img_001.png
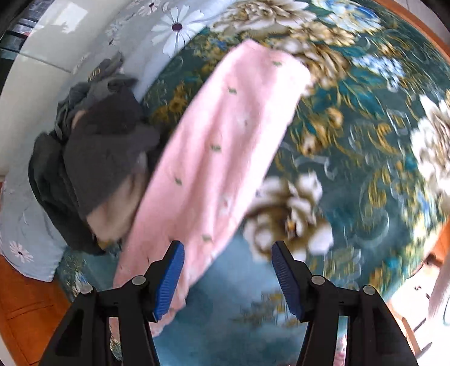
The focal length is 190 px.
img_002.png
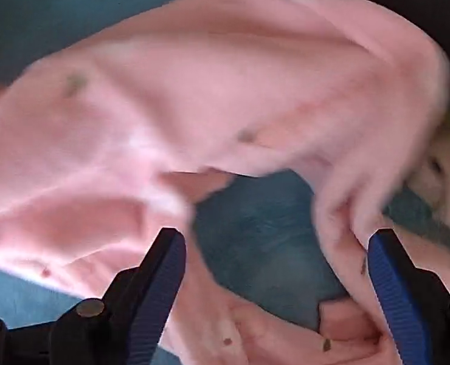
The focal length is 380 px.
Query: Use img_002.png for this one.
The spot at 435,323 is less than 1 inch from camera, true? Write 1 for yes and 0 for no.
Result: 0
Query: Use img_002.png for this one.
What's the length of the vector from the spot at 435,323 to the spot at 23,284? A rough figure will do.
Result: 12 inches
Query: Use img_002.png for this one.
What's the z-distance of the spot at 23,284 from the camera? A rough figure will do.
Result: 11 inches
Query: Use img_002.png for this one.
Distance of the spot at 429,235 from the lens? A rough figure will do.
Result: 18 inches
